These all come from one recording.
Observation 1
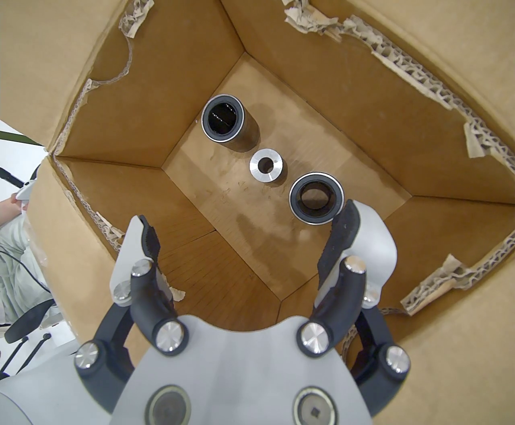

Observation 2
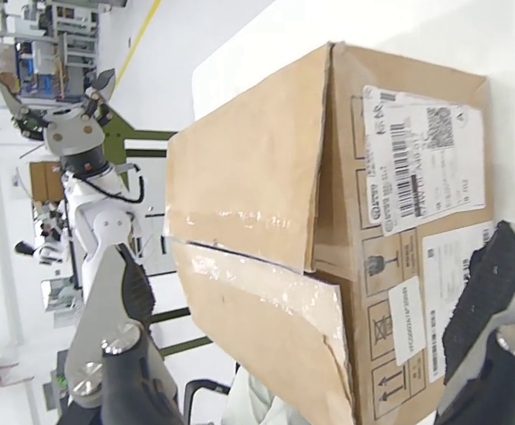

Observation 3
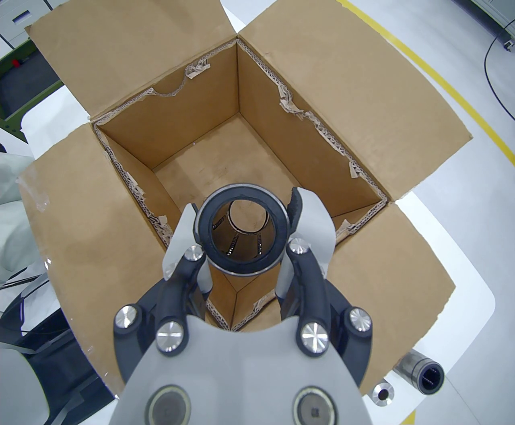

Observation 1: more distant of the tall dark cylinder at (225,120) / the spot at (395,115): the tall dark cylinder at (225,120)
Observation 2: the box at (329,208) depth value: 19 cm
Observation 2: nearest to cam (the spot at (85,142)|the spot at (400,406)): the spot at (400,406)
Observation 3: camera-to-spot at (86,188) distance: 21 cm
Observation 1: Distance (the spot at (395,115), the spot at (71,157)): 30 cm
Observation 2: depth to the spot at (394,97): 19 cm
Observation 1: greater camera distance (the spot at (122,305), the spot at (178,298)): the spot at (178,298)
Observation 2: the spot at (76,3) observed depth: 425 cm
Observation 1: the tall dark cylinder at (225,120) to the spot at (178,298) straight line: 20 cm
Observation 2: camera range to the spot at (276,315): 24 cm
